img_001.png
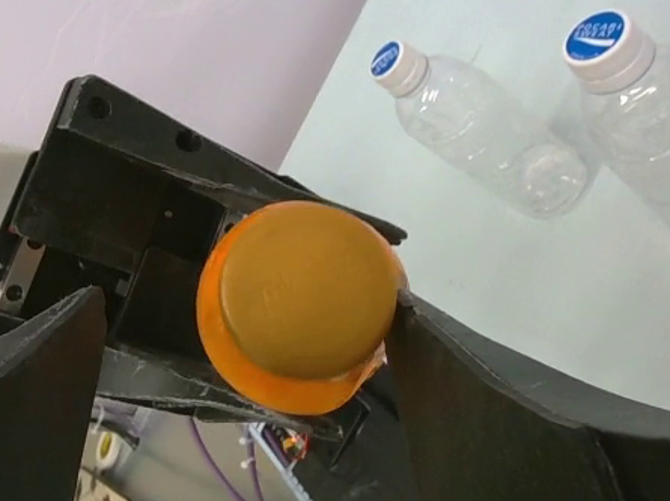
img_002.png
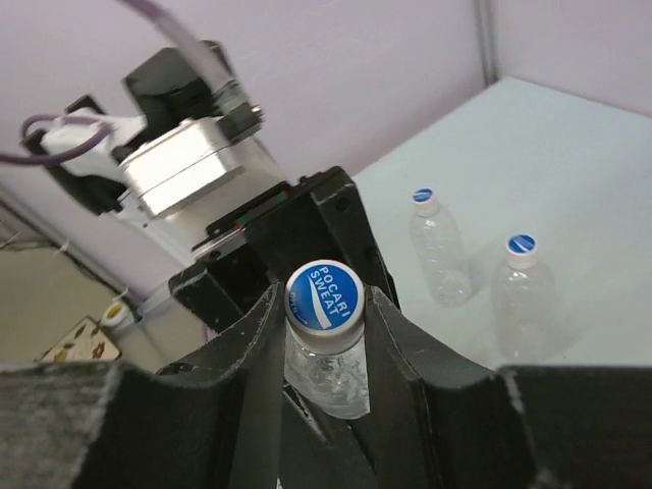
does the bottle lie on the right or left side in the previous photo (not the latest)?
right
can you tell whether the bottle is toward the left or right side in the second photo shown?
right
